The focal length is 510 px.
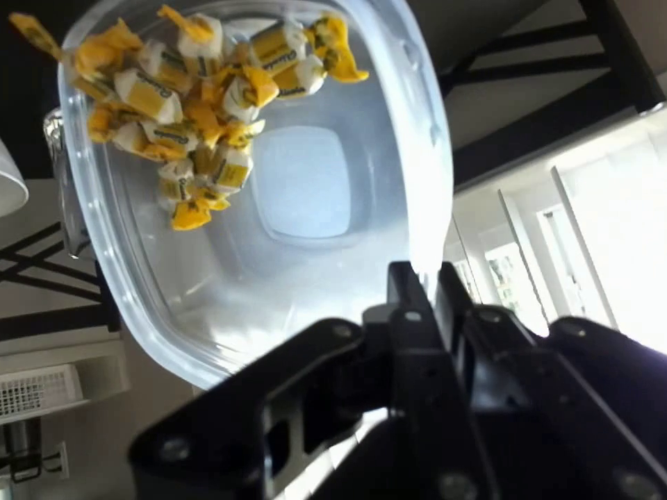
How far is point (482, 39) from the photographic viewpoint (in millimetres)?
708

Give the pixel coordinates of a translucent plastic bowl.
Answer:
(302, 182)

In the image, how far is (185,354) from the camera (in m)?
0.210

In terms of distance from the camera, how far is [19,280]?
1.175 m

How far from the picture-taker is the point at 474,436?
7.7cm

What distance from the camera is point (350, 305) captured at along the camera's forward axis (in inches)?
8.56

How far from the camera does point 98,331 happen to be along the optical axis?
123.8 cm

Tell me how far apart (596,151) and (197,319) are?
78.8cm

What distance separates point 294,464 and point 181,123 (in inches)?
5.23

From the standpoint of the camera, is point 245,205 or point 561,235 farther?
point 561,235

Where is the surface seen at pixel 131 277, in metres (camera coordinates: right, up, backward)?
(-0.083, -0.011, -0.209)

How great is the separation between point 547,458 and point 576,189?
2.814ft

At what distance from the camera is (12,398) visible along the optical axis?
1211mm

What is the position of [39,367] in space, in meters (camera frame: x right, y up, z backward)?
(-0.709, -0.283, -1.231)

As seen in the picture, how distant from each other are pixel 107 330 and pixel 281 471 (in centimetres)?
128.5

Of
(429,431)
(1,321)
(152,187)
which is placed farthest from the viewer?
(1,321)

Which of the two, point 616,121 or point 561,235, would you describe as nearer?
point 616,121

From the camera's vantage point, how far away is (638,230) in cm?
79.4
